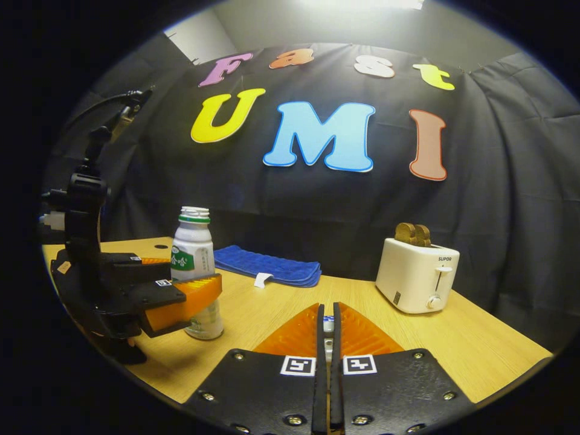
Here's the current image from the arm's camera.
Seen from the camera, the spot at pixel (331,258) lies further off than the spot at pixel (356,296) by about 17.0 centimeters.
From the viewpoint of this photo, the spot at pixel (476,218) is 41.1 centimeters away.
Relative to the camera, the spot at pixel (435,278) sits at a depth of 27.4 centimeters.
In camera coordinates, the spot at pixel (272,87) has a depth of 63.8 centimeters.
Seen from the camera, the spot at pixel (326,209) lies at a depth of 58.2 centimeters.
